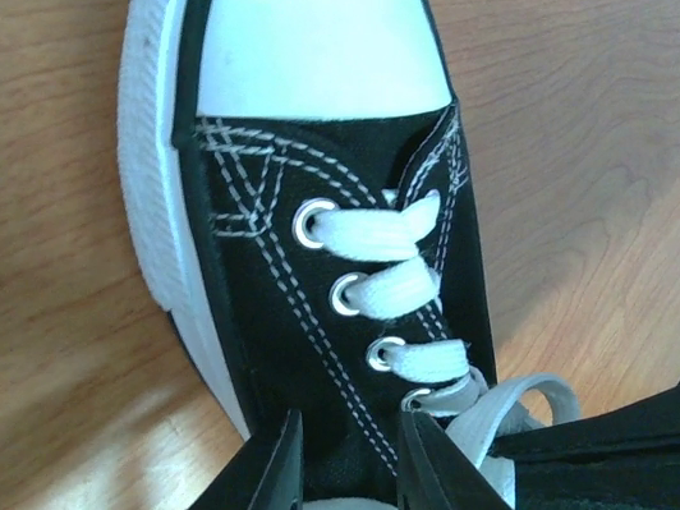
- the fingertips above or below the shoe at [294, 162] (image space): below
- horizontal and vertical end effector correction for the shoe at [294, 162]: left 0 inches, up 2 inches
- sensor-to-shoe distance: 3 inches
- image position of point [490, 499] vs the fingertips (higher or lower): lower
